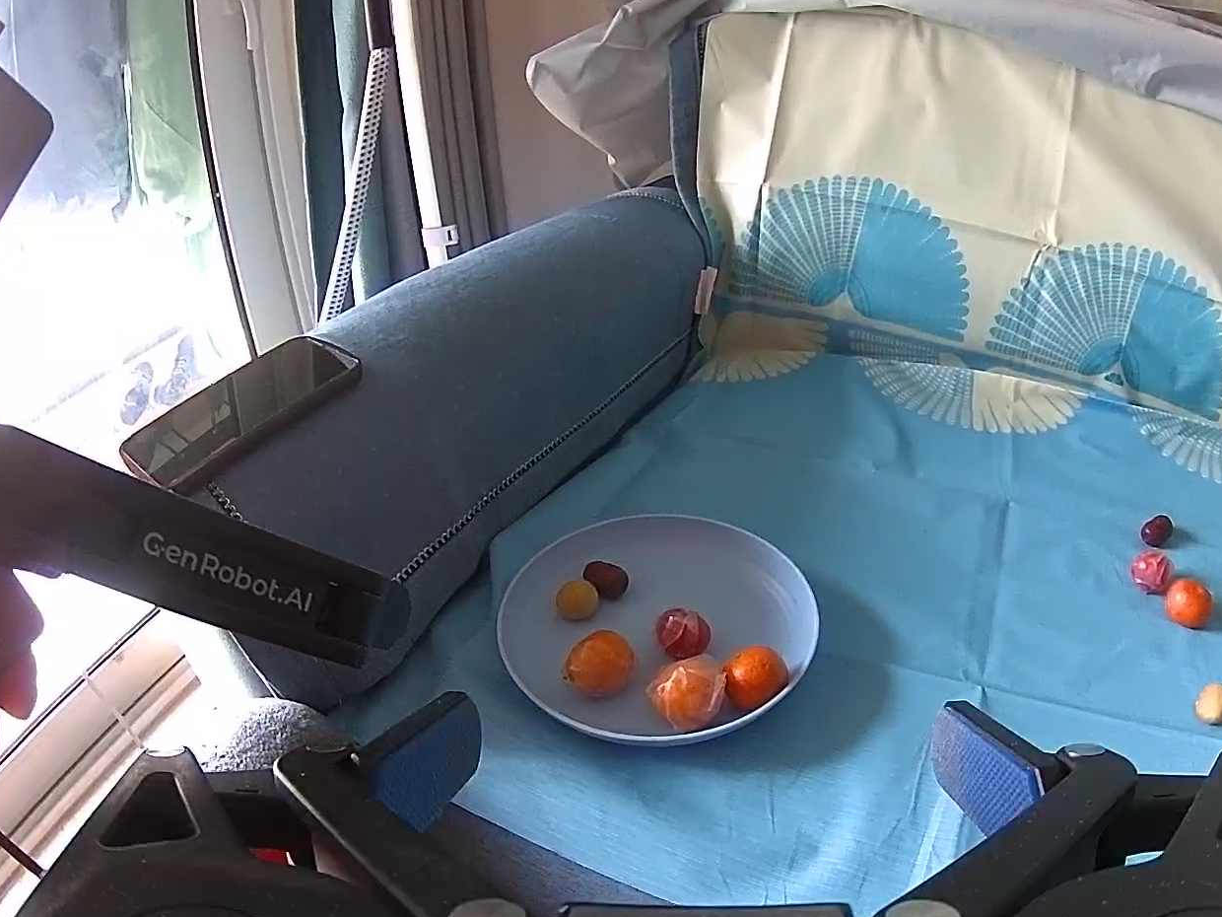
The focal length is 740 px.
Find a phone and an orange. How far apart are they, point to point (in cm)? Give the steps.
Phone: at (230, 415), depth ≈ 37.7 cm
Orange: at (755, 673), depth ≈ 40.5 cm
Offset in the image plane ≈ 35.1 cm
Depth offset = 40.5 - 37.7 = 2.8 cm
Distance = sqrt(offset in the image plane^2 + depth offset^2) = sqrt(35.1^2 + 2.8^2) = 35.2 cm
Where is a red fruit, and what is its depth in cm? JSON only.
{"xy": [684, 634], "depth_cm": 44.1}
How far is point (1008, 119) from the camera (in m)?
0.625
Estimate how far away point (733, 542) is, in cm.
51.9
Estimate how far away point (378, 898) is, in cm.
6.2
